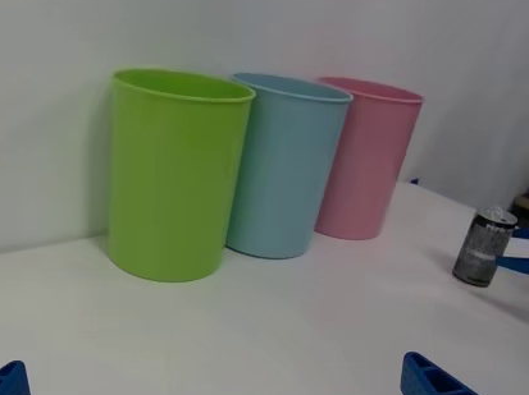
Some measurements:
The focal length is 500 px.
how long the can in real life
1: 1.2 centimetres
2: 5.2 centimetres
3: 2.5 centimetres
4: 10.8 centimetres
4
